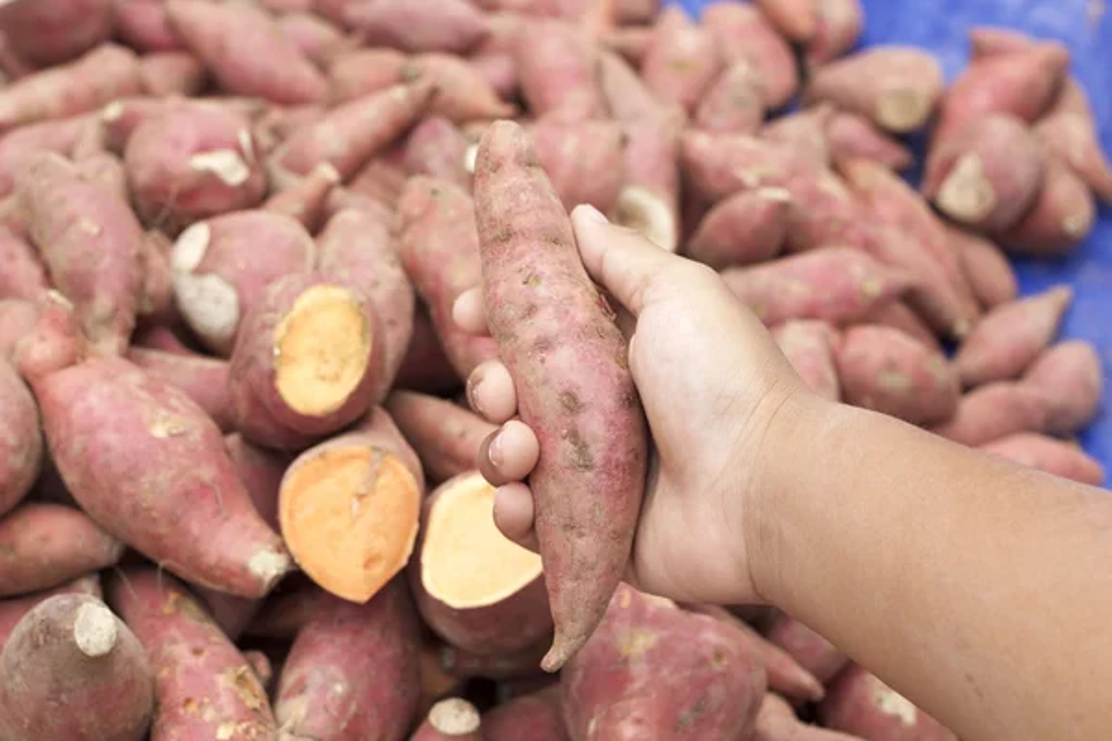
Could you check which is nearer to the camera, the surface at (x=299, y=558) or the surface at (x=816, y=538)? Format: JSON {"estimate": "surface at (x=816, y=538)"}
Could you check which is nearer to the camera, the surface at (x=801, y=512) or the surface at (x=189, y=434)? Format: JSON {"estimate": "surface at (x=801, y=512)"}
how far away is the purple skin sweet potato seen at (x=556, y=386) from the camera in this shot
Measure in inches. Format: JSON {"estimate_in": 23.1}
